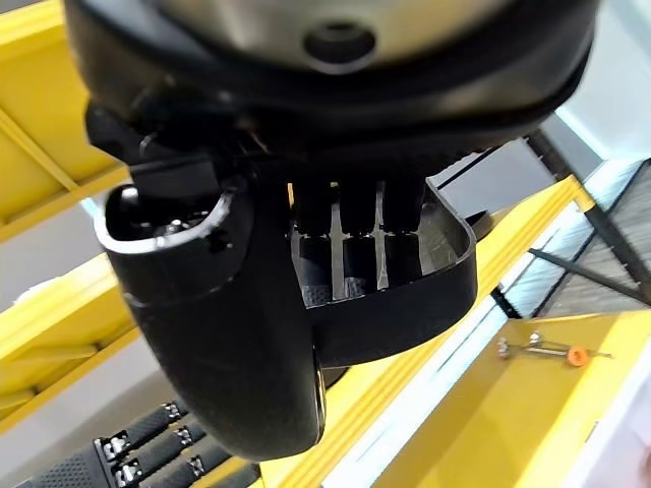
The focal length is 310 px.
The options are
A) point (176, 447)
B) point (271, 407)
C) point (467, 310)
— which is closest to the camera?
point (271, 407)

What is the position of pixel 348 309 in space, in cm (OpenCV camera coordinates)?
(0.6, 1.6, 8.9)

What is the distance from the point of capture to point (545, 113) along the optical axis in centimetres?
6.1

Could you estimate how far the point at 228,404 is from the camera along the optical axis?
73 millimetres

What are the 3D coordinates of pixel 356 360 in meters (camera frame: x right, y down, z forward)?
(0.009, 0.033, 0.095)

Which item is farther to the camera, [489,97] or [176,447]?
[176,447]

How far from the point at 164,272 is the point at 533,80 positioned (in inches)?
2.91

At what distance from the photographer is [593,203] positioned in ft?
2.171

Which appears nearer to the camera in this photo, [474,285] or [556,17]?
[556,17]

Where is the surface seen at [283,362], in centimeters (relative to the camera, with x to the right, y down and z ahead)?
(-1.0, 2.5, 7.2)

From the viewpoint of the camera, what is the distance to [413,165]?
6.9cm

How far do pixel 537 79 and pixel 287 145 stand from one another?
0.148 ft

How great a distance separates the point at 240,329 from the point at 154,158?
38mm

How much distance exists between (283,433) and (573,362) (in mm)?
882

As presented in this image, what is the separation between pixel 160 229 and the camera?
6.1 cm

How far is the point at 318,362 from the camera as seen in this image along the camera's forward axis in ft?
0.290

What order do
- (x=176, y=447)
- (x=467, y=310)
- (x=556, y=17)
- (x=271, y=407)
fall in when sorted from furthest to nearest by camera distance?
(x=176, y=447) → (x=467, y=310) → (x=271, y=407) → (x=556, y=17)

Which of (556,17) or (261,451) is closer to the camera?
(556,17)

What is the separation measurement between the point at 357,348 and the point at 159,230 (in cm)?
6.3

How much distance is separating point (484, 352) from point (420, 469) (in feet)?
1.389

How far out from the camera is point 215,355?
6.7cm

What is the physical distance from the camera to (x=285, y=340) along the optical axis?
7.2 centimetres

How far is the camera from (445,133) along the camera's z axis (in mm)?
58
